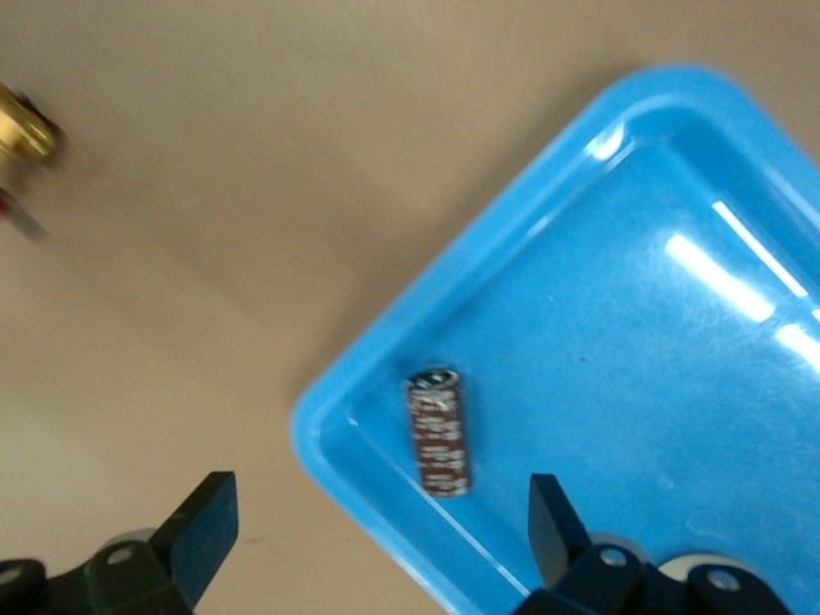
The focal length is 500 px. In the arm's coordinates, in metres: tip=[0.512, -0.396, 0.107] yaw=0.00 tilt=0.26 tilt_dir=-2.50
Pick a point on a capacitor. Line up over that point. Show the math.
Capacitor: at (438, 429)
Going straight down, the gripper lands at: (429, 398)
Offset right in the picture ~ 0.004 m
Offset up in the picture ~ -0.017 m
Picture right, in the arm's axes = (cos(yaw), sin(yaw)) = (cos(0.00), sin(0.00)) = (1.000, 0.000)
Picture up, in the arm's axes = (-sin(yaw), cos(yaw)) = (0.000, 1.000)
Move = offset right * picture right + offset up * picture up = 0.004 * (1.000, 0.000) + (-0.017) * (0.000, 1.000) = (0.004, -0.017) m
New position = tip + move = (0.512, -0.396) + (0.004, -0.017) = (0.516, -0.413) m
Length of the move = sqrt(0.004**2 + (-0.017)**2) = 0.017 m
Lined up to begin with (within 0.02 m)? 0.017 < 0.02, so yes
